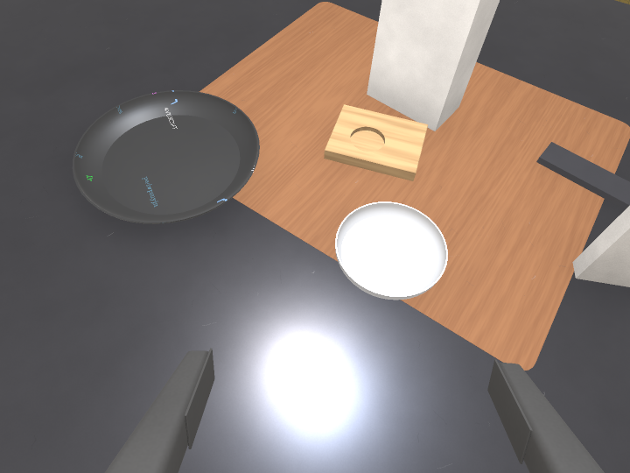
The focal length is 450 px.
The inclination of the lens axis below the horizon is 56°.
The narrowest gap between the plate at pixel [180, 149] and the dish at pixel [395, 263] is 83 millimetres.
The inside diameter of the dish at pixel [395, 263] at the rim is 81 millimetres.
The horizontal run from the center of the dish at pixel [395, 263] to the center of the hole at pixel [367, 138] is 117 millimetres.
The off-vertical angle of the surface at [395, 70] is 0°.
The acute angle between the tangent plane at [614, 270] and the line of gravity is 0°.
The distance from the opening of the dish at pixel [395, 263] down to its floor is 12 millimetres.
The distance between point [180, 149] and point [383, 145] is 179 millimetres.
